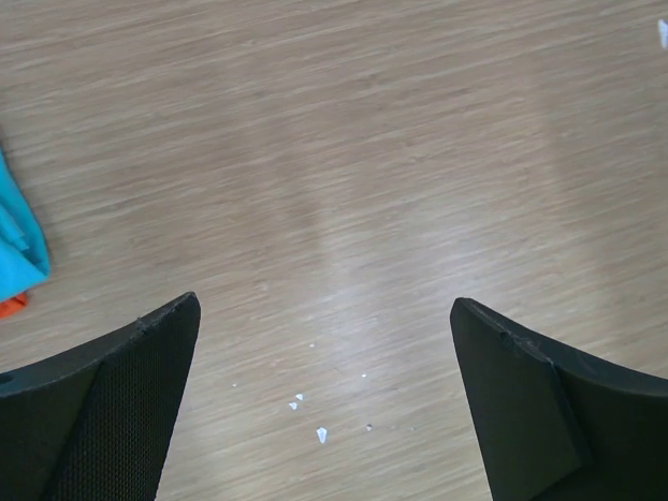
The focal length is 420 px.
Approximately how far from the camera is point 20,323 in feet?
1.211

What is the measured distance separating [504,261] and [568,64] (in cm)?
20.7

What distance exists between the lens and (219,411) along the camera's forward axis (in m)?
0.396

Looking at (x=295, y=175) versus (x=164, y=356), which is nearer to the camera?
(x=164, y=356)

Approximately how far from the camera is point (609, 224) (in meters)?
0.433

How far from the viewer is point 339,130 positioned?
0.392 metres

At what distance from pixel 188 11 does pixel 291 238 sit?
22.0cm

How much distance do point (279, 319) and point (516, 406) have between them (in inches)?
12.35

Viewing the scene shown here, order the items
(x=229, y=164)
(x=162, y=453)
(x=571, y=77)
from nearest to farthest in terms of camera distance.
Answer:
(x=162, y=453)
(x=229, y=164)
(x=571, y=77)

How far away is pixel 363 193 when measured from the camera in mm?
399

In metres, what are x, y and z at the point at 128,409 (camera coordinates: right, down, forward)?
(-0.047, 0.036, 0.096)

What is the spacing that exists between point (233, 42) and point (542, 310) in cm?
39.7

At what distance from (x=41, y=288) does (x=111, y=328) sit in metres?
0.069

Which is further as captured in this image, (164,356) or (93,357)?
(164,356)

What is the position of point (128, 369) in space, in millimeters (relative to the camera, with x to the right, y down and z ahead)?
(-47, 27, 96)

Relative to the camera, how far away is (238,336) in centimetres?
39.3

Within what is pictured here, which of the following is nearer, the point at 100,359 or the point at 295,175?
the point at 100,359

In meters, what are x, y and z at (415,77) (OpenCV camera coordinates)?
(0.077, -0.164, 0.397)

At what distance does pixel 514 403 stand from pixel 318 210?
1.017ft

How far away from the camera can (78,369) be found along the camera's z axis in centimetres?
8.2

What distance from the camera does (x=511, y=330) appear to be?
10.8cm

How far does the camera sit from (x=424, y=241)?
1.343ft

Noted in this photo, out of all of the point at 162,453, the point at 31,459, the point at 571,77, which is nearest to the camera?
the point at 31,459
